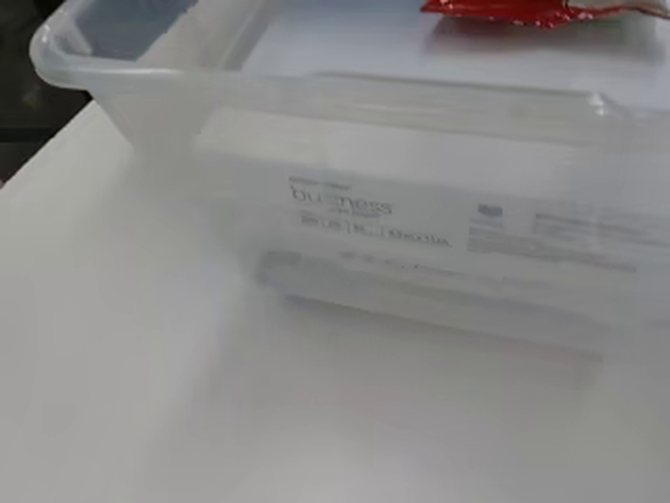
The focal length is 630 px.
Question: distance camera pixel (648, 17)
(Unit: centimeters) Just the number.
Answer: 25.3

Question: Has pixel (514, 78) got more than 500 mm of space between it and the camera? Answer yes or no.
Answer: No

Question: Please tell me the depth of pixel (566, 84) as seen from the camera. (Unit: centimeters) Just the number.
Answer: 24.2

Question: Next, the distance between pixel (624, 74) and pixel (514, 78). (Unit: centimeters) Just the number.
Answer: 4.0

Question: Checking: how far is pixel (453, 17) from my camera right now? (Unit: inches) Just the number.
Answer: 10.8

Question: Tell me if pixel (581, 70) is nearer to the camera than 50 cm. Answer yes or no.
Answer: Yes

